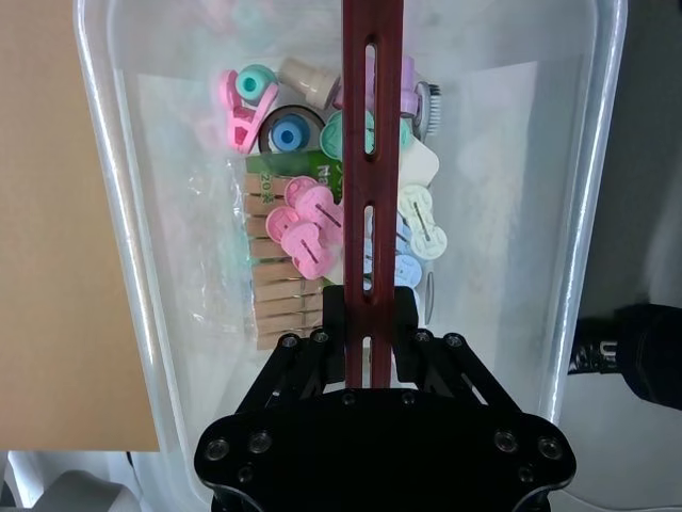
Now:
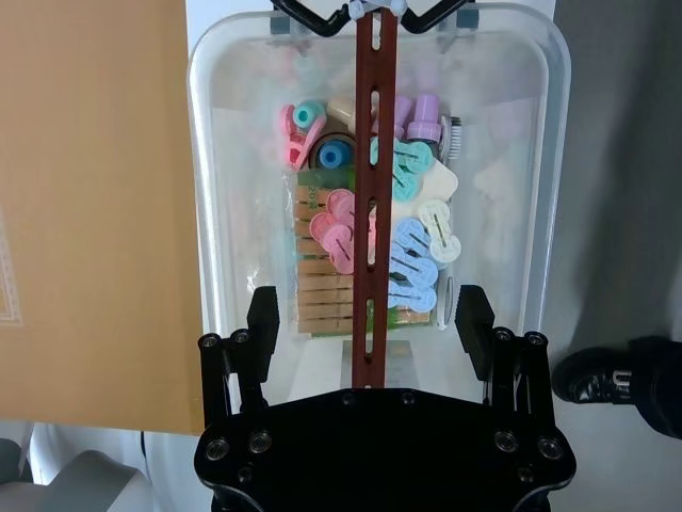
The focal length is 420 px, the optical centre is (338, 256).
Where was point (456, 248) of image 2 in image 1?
[441, 241]
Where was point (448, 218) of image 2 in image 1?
[430, 206]
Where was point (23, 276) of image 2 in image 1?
out of view
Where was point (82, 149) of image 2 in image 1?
[17, 146]
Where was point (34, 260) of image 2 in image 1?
out of view
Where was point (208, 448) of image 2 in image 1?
on the gripper
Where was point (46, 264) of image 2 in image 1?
out of view
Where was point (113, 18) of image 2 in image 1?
out of view
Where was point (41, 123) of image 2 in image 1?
out of view
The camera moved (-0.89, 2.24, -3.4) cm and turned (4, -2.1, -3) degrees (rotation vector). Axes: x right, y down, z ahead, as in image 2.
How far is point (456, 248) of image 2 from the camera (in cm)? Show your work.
In image 1: (441, 241)
Lens distortion: small
Corrected for the turn = (441, 241) rotated by (-4, 2.1, 3) degrees = (457, 276)
Shift in y = 276 - 248 = 28 px
Pixels from centre = 276 - 256 = 20 px
Depth = (focal length * move down - pixels from centre * move ahead) / shift = (420 * 2.24 - 20 * (-3.4)) / 28 = (940.8 - (-68)) / 28 = 1008.8 / 28 = 36.0 cm
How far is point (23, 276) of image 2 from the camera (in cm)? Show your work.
In image 1: out of view, so can't triangulate
Estimated depth ~ 46.9 cm
